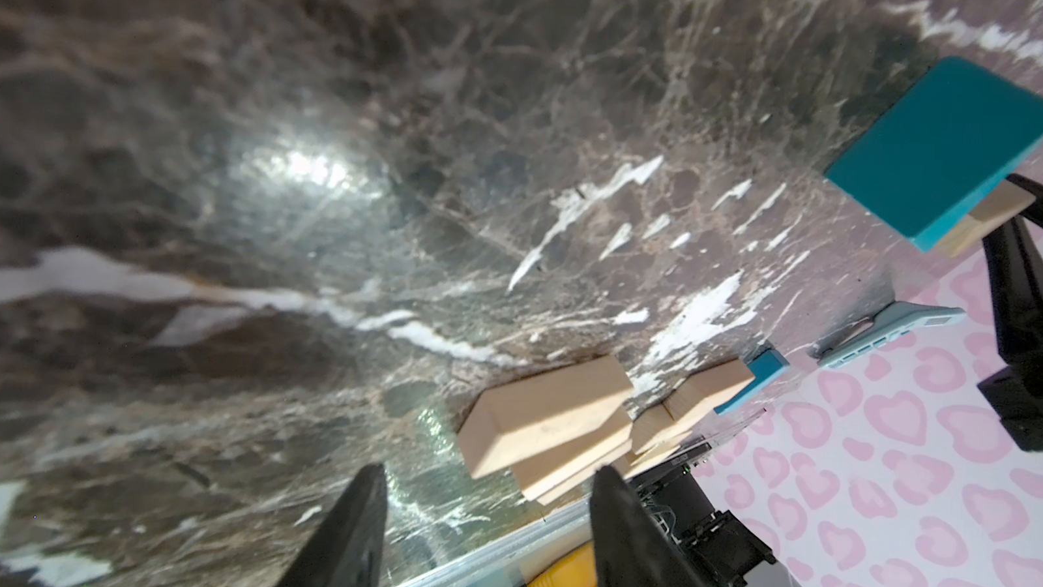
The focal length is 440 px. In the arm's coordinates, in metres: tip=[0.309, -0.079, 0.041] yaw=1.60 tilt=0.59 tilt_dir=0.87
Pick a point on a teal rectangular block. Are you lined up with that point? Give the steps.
Teal rectangular block: at (966, 124)
Where the gripper would land: (437, 369)
Offset right in the image ≈ 0.147 m
Offset up in the image ≈ 0.037 m
Image right, in the arm's axes = (cos(yaw), sin(yaw)) = (cos(1.60), sin(1.60)) = (-0.029, 1.000)
Image up, in the arm's axes = (-sin(yaw), cos(yaw)) = (-1.000, -0.029)
Move = offset right * image right + offset up * image up = 0.147 * (-0.029, 1.000) + 0.037 * (-1.000, -0.029) = (-0.041, 0.146) m
Goal = tip + move = (0.309, -0.079) + (-0.041, 0.146) = (0.268, 0.067) m
Length of the move = sqrt((-0.041)^2 + 0.146^2) = 0.152 m
Lined up (within 0.02 m)? 0.152 >= 0.02, so no
